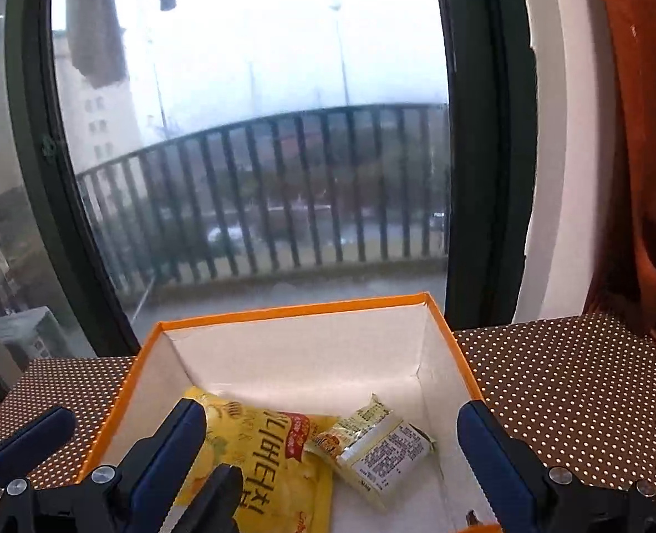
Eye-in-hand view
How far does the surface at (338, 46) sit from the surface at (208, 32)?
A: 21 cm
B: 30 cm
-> A
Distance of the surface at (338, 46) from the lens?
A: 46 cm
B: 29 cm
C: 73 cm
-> A
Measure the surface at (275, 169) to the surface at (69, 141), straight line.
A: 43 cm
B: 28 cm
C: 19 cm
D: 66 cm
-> A
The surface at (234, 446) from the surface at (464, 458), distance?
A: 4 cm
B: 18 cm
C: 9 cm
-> B
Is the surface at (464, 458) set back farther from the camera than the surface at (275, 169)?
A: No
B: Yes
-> A
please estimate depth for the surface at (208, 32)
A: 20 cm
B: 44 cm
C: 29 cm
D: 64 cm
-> B
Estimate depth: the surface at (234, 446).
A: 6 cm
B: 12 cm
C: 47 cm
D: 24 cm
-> D
